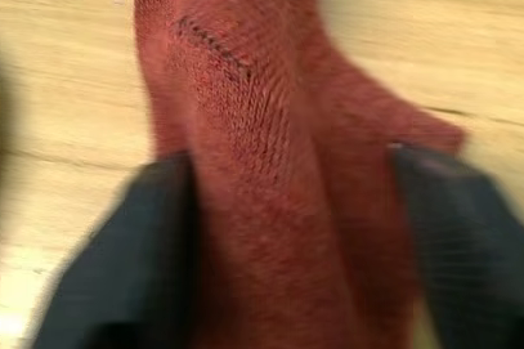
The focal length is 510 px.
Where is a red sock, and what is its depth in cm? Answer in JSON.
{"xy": [287, 130], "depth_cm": 8.7}
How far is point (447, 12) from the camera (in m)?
0.152
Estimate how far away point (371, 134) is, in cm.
11.1
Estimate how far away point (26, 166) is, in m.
0.131
